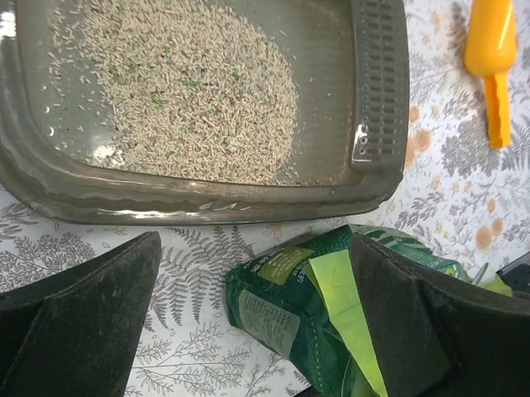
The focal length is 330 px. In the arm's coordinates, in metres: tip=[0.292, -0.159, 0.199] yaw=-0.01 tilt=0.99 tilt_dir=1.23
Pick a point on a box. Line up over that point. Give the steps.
Box: pixel (208, 203)
Where the gripper would land: (173, 226)
Gap right in the image ≈ 0.004 m
Gap up in the image ≈ 0.019 m
Image right, in the arm's axes = (cos(yaw), sin(yaw)) = (cos(-0.01), sin(-0.01)) = (1.000, -0.010)
Image up, in the arm's axes = (-sin(yaw), cos(yaw)) = (0.010, 1.000)
Move = gap right × image right + gap up × image up = 0.004 × (1.000, -0.010) + 0.019 × (0.010, 1.000) = (0.004, 0.019) m
New position = tip + move = (0.292, -0.159) + (0.004, 0.019) = (0.296, -0.140) m
Distance to move = √(0.004² + 0.019²) = 0.019 m
Already lined up (within 0.02 m)? 0.019 < 0.02, so yes
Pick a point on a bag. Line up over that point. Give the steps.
Bag: pixel (306, 307)
Where the gripper would land: (173, 226)
Gap right in the image ≈ 0.075 m
Gap up in the image ≈ -0.057 m
Image right, in the arm's axes = (cos(yaw), sin(yaw)) = (cos(-0.01), sin(-0.01)) = (1.000, -0.010)
Image up, in the arm's axes = (-sin(yaw), cos(yaw)) = (0.010, 1.000)
Move = gap right × image right + gap up × image up = 0.075 × (1.000, -0.010) + (-0.057) × (0.010, 1.000) = (0.074, -0.058) m
New position = tip + move = (0.292, -0.159) + (0.074, -0.058) = (0.366, -0.217) m
Distance to move = √(0.074² + (-0.058)²) = 0.094 m
Already lined up (within 0.02 m)? 0.094 ≥ 0.02, so no
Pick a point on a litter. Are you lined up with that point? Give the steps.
Litter: pixel (183, 92)
Where the gripper would land: (173, 226)
Gap right in the image ≈ 0.003 m
Gap up in the image ≈ 0.123 m
Image right, in the arm's axes = (cos(yaw), sin(yaw)) = (cos(-0.01), sin(-0.01)) = (1.000, -0.010)
Image up, in the arm's axes = (-sin(yaw), cos(yaw)) = (0.010, 1.000)
Move = gap right × image right + gap up × image up = 0.003 × (1.000, -0.010) + 0.123 × (0.010, 1.000) = (0.004, 0.123) m
New position = tip + move = (0.292, -0.159) + (0.004, 0.123) = (0.296, -0.036) m
Distance to move = √(0.004² + 0.123²) = 0.123 m
Lined up (within 0.02 m)? 0.123 ≥ 0.02, so no
